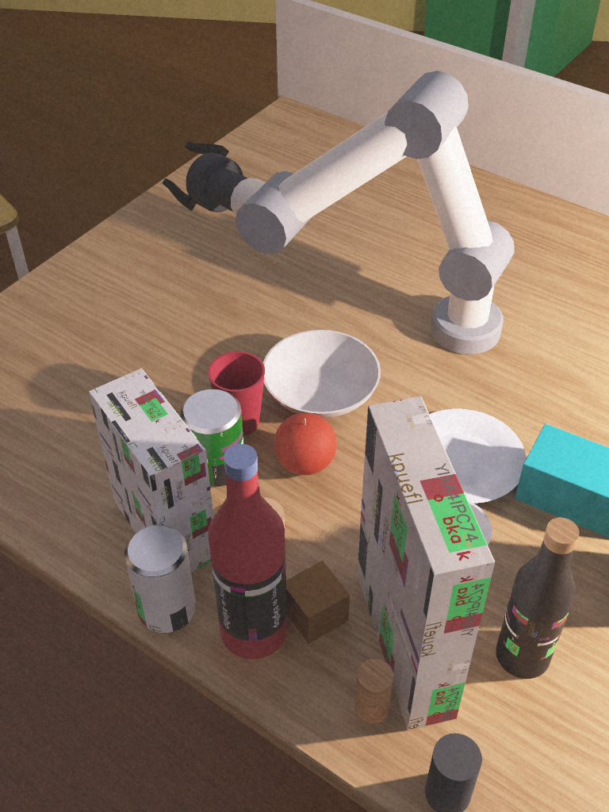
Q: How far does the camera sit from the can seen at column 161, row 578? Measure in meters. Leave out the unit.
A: 1.013
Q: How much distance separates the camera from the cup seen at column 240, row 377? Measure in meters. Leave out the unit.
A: 1.294
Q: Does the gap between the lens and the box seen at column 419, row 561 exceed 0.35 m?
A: Yep
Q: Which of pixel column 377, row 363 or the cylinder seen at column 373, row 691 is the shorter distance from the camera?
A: cylinder seen at column 373, row 691
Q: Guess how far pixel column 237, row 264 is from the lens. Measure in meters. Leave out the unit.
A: 1.548
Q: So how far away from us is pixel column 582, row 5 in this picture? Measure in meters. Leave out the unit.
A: 3.585
